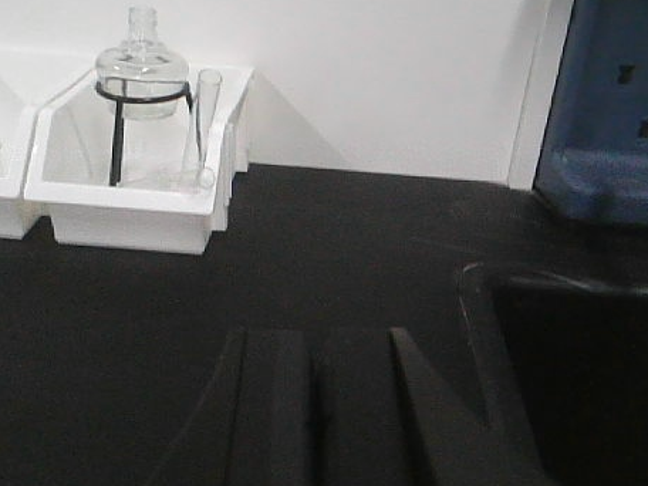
farther one between the point at x=320, y=257 and the point at x=478, y=50	The point at x=478, y=50
farther one between the point at x=141, y=222 and the point at x=306, y=90	The point at x=306, y=90
farther one between the point at x=542, y=158 and the point at x=270, y=290	The point at x=542, y=158
the point at x=157, y=340 depth value	51.1 cm
